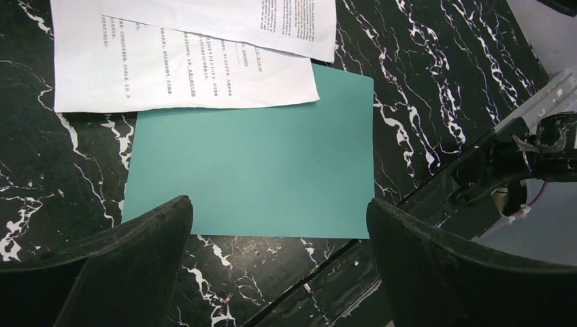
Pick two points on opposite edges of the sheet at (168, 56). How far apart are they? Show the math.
Physical size ≈ 28.0 cm
Endpoints: (54, 56), (297, 56)
Size in the image = 297 - 54 = 243 px
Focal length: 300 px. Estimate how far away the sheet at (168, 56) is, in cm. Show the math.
Depth = focal length × physical size / size in the image = 300 × 28.0 / 243 = 34.6 cm
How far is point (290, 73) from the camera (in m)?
0.394
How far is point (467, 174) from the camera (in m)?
0.467
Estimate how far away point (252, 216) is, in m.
0.360
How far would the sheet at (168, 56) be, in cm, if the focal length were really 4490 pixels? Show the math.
Depth = focal length × physical size / size in the image = 4490 × 28.0 / 243 = 517.4 cm
